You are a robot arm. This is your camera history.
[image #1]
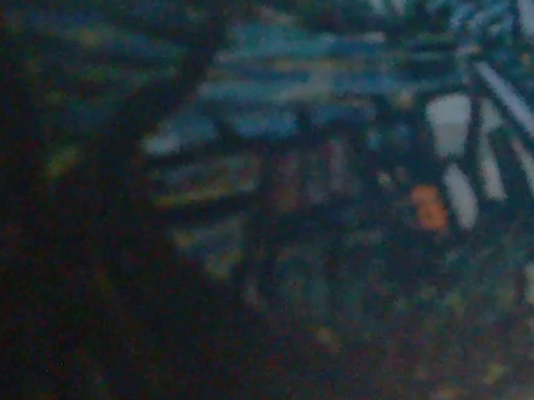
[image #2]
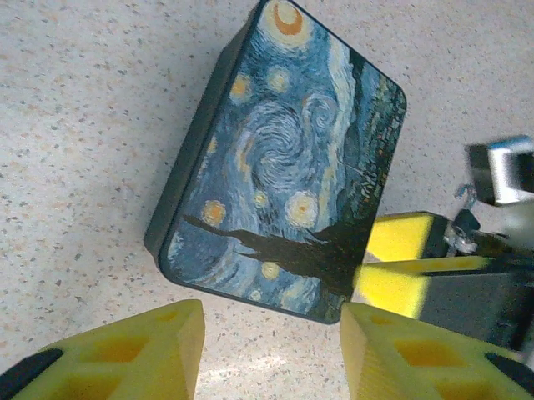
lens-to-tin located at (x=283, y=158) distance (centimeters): 19
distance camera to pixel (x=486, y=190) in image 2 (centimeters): 21
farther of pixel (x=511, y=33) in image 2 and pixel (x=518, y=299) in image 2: pixel (x=511, y=33) in image 2
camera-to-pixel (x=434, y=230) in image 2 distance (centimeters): 26
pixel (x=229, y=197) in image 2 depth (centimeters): 17
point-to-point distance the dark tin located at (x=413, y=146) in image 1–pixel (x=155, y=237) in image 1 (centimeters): 3
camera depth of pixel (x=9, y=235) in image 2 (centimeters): 19
